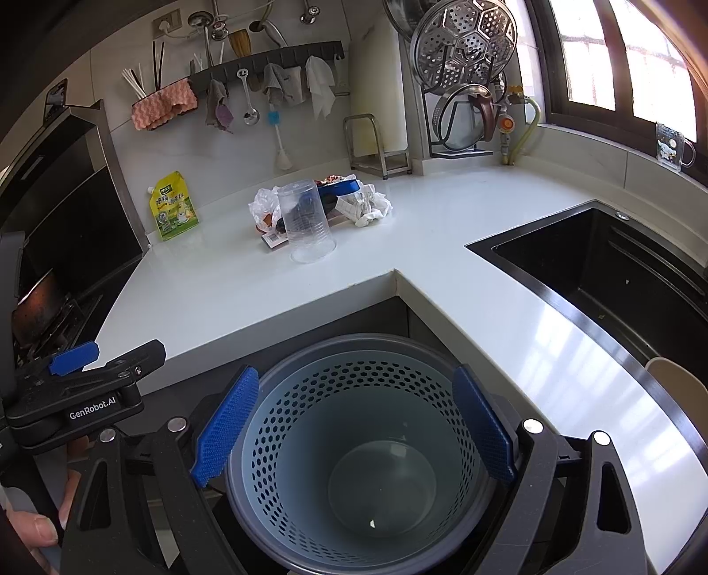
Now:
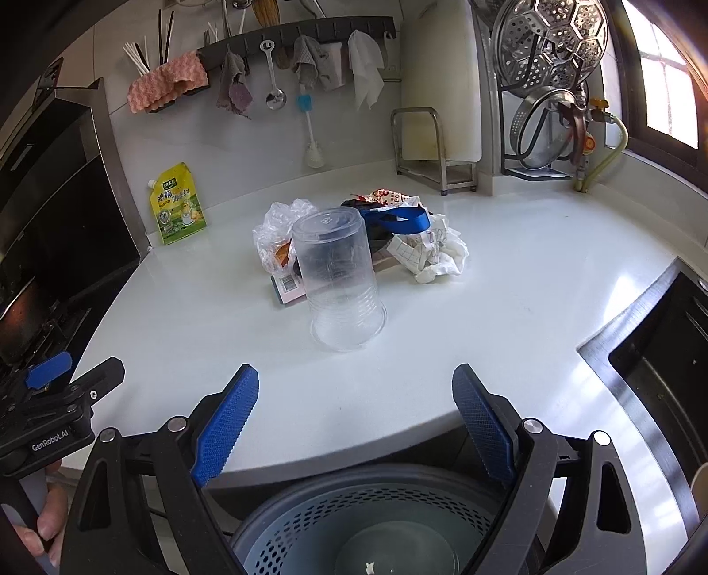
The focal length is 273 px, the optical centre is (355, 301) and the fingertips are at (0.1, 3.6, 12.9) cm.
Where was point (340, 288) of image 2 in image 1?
[308, 235]
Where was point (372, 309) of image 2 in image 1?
[326, 238]
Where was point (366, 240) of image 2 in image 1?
[319, 199]
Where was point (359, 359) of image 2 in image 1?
[320, 266]
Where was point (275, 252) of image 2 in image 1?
[263, 218]
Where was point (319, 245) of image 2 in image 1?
[294, 204]
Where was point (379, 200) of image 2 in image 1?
[331, 182]
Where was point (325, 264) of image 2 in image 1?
[298, 218]
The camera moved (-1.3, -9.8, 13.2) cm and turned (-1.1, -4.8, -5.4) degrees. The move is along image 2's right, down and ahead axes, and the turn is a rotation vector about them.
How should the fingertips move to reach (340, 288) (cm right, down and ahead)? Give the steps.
In image 1: (308, 235)
Lens distortion: too large to triangulate
Depth ≈ 18.5 cm
Right of the camera = (x − centre x) × depth ÷ focal length = (340 − 355) × 18.5 ÷ 273 = -1.0 cm
Down from the camera = (y − centre y) × depth ÷ focal length = (288 − 301) × 18.5 ÷ 273 = -0.9 cm
From the fingertips = (right, down, depth) − fingertips = (-1.0, -0.9, 18.5) − (0.1, 3.6, 12.9) = (-1.1, -4.5, 5.6) cm
Would the fingertips close on that exact spot? no
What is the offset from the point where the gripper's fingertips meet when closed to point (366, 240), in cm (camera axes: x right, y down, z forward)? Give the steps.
In image 1: (319, 199)
Lens distortion: too large to triangulate
Depth ≈ 18.3 cm
Right of the camera = (x − centre x) × depth ÷ focal length = (366 − 355) × 18.3 ÷ 273 = 0.7 cm
Down from the camera = (y − centre y) × depth ÷ focal length = (240 − 301) × 18.3 ÷ 273 = -4.1 cm
From the fingertips = (right, down, depth) − fingertips = (0.7, -4.1, 18.3) − (0.1, 3.6, 12.9) = (0.6, -7.7, 5.4) cm
Would the fingertips close on that exact spot? no
